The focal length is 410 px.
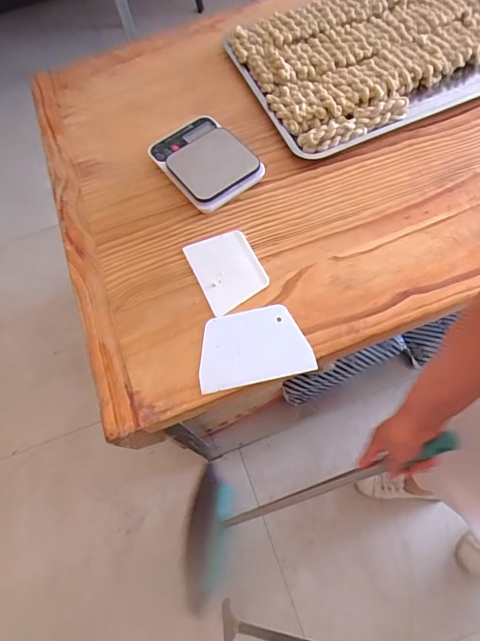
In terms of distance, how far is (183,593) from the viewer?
3.338 feet

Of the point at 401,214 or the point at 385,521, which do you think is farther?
the point at 385,521

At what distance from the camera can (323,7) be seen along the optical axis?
29.47 inches

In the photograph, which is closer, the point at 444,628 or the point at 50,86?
the point at 50,86

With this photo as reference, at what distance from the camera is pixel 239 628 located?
87.9cm

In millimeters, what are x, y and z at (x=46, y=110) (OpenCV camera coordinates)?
(-361, -392, 768)

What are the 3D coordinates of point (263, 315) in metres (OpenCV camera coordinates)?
(0.034, -0.008, 0.594)

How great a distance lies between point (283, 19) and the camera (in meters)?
0.76

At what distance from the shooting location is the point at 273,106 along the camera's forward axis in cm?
71.2

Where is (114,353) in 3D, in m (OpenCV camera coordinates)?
(-0.175, 0.046, 0.579)

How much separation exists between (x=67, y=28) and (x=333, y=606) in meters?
2.01

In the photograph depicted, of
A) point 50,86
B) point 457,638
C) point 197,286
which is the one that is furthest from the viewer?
point 457,638

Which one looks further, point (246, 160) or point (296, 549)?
point (296, 549)

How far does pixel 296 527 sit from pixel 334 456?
8.17 inches

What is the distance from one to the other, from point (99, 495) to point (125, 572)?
20.0cm

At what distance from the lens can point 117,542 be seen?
107.7 centimetres

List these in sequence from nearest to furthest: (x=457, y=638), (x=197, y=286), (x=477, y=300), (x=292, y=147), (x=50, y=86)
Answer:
(x=477, y=300)
(x=197, y=286)
(x=292, y=147)
(x=50, y=86)
(x=457, y=638)

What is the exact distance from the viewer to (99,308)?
61.0 centimetres

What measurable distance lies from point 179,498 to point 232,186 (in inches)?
32.73

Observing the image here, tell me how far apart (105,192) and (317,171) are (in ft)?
1.18

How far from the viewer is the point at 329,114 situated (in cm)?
69.3

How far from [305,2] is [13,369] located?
1.20 meters

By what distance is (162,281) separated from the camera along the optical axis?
631 mm
